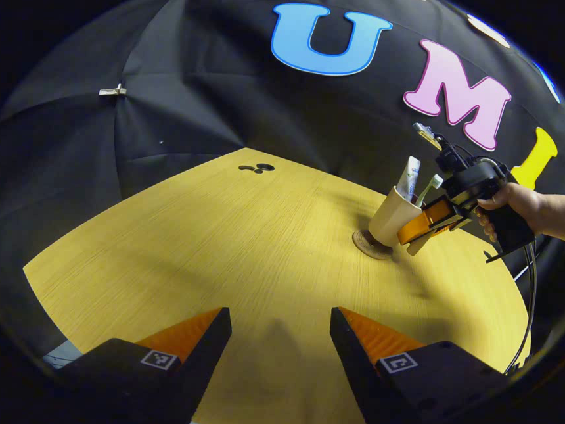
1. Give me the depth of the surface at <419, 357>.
Judging by eye, the surface at <419, 357> is 2.3 inches from the camera.
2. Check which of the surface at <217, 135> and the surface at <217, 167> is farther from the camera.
When the surface at <217, 135> and the surface at <217, 167> are compared by camera distance, the farther is the surface at <217, 135>.
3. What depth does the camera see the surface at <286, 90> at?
The camera sees the surface at <286, 90> at a depth of 20.1 inches.
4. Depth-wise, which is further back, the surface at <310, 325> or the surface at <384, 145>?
As for the surface at <310, 325> and the surface at <384, 145>, the farther away is the surface at <384, 145>.
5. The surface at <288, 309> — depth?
The surface at <288, 309> appears at a camera distance of 8.8 inches.
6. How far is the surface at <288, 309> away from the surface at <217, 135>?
The straight-line distance between the surface at <288, 309> and the surface at <217, 135> is 24.2 inches.
